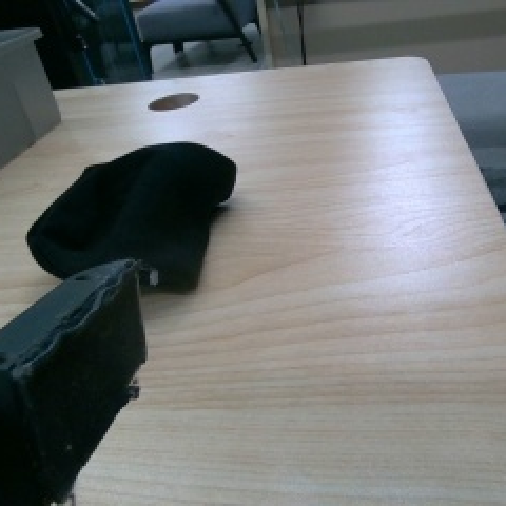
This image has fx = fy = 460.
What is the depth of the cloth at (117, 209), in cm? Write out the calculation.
True span ≈ 7.6 cm
Endpoints: (53, 202), (214, 220)
Span in the image = sqrt((214 - 53)^2 + (220 - 202)^2) = 162 px
Distance from the camera = focal length * true span / span in the image = 460 * 7.6 / 162 = 21.6 cm
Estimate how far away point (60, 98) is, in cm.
50.7
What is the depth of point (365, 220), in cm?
23.9
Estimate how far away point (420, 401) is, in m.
0.149
